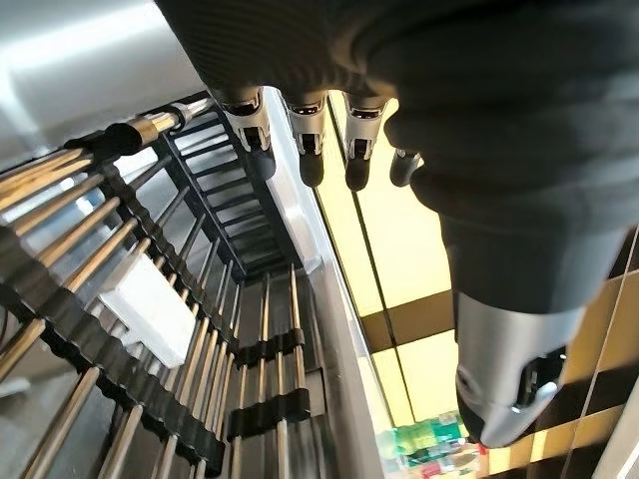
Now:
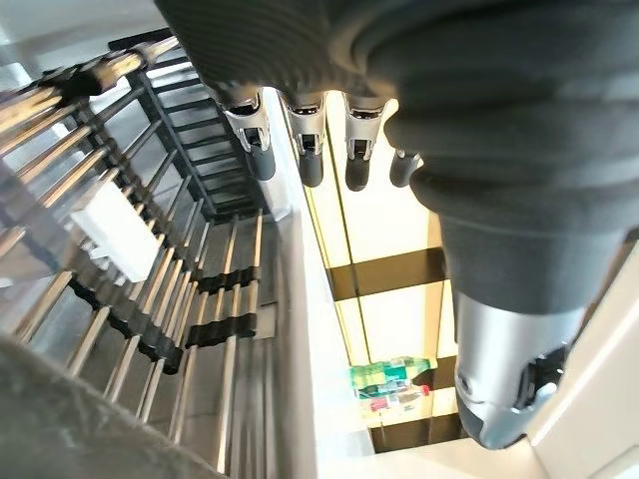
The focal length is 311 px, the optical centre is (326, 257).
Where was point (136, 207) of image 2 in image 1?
[169, 277]
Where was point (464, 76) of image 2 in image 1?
on the gripper
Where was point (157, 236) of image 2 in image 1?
[191, 307]
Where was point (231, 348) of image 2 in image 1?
[283, 437]
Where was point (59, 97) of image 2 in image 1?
[88, 160]
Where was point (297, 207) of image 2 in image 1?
[327, 256]
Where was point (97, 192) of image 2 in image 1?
[128, 266]
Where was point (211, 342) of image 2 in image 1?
[258, 431]
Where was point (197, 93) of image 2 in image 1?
[224, 155]
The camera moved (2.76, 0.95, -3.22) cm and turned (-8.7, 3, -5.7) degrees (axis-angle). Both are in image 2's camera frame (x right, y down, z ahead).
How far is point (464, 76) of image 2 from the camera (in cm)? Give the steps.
Match in image 1: it moves with the camera, so can't triangulate
Depth by eye ≈ 4.9 cm
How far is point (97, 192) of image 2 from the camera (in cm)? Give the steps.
Match in image 1: (128, 266)
Lens distortion: small
Corrected for the turn = (128, 266) rotated by (8.7, -3, 5.7) degrees = (104, 196)
Parallax in x = 104 - 97 = 7 px, too small to triangulate
Depth by eye ≈ 20.0 cm
